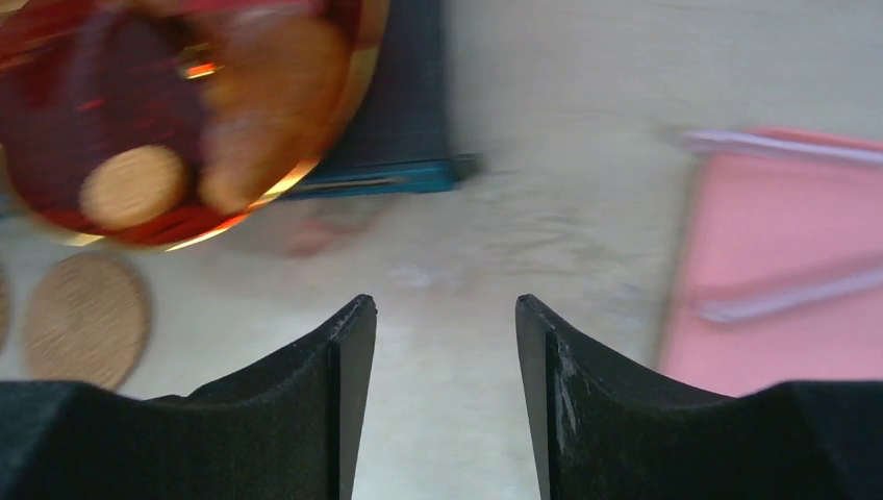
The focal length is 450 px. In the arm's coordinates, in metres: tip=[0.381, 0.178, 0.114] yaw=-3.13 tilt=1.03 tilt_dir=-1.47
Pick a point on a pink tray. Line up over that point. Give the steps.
Pink tray: pixel (786, 223)
Going straight down, the gripper lands at: (476, 308)
Offset right in the picture ≈ 0.169 m
Offset up in the picture ≈ 0.044 m
Picture right, in the arm's axes = (cos(yaw), sin(yaw)) = (cos(-3.13), sin(-3.13)) = (-1.000, -0.012)
Picture up, in the arm's axes = (-sin(yaw), cos(yaw)) = (0.012, -1.000)
Move = offset right * picture right + offset up * picture up = 0.169 * (-1.000, -0.012) + 0.044 * (0.012, -1.000) = (-0.168, -0.046) m
New position = tip + move = (0.381, 0.178) + (-0.168, -0.046) = (0.213, 0.132) m
Distance to move = sqrt((-0.168)^2 + (-0.046)^2) = 0.174 m
Lined up to begin with (within 0.02 m)? 0.174 >= 0.02, so no
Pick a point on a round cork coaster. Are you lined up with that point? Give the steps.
Round cork coaster: pixel (86, 317)
Going straight down, the gripper lands at: (476, 308)
Offset right in the picture ≈ -0.265 m
Offset up in the picture ≈ -0.006 m
Picture right, in the arm's axes = (cos(yaw), sin(yaw)) = (cos(-3.13), sin(-3.13)) = (-1.000, -0.012)
Picture up, in the arm's axes = (-sin(yaw), cos(yaw)) = (0.012, -1.000)
Move = offset right * picture right + offset up * picture up = -0.265 * (-1.000, -0.012) + (-0.006) * (0.012, -1.000) = (0.265, 0.009) m
New position = tip + move = (0.381, 0.178) + (0.265, 0.009) = (0.646, 0.187) m
Distance to move = sqrt(0.265^2 + 0.009^2) = 0.265 m
Lined up (within 0.02 m)? 0.265 >= 0.02, so no
